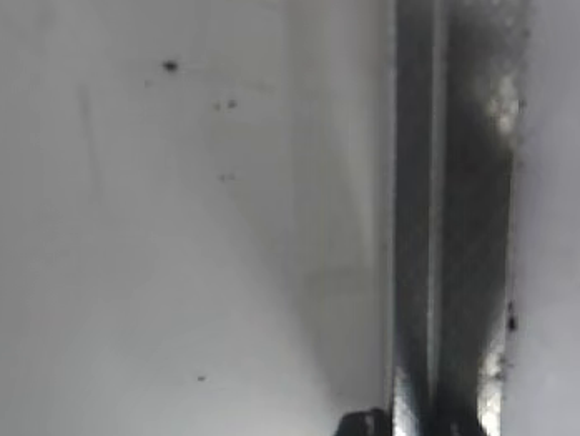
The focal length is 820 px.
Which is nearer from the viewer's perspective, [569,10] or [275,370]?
[569,10]

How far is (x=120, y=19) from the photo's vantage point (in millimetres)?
101

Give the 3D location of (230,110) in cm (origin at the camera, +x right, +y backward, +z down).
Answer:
(-0.7, -10.4, -1.3)

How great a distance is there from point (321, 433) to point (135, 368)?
0.03 meters

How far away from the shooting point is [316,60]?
100 millimetres

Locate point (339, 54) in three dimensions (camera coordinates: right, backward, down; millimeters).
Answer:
(6, -100, -20)

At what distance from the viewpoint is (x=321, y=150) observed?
0.10 m

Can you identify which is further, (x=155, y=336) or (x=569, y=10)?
(x=155, y=336)

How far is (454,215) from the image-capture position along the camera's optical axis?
10.4 centimetres

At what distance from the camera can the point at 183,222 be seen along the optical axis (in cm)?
10.9

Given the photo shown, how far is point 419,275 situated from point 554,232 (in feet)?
0.06

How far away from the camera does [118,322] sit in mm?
114

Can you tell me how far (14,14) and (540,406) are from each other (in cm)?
8.4

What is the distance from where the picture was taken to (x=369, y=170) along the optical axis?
104 millimetres

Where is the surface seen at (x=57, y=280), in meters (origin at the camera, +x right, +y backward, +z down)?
(-0.031, -0.113, 0.008)

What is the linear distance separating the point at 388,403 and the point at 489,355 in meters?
0.02

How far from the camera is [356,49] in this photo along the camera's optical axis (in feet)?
0.33

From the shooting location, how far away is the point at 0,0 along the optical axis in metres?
0.10

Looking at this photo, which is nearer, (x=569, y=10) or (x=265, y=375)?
(x=569, y=10)
